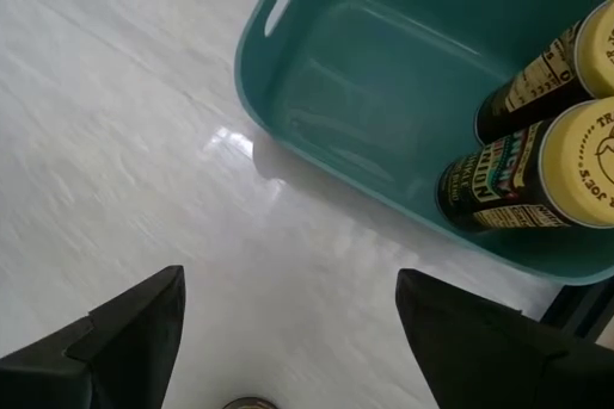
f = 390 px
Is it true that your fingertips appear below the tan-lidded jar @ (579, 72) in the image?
yes
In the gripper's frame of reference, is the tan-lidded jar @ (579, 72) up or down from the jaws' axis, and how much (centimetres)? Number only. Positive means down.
-5.6
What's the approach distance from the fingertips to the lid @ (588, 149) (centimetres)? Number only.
4.5
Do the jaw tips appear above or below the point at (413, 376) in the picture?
above
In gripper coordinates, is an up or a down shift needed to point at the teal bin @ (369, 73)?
up
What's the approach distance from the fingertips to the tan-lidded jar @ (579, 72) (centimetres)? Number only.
7.7
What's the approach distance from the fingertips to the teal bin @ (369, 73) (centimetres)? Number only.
17.9
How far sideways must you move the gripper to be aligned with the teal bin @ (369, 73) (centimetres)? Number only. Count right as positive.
+6.4
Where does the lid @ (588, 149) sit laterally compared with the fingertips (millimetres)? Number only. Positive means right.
+111
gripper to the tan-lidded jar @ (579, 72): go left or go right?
right
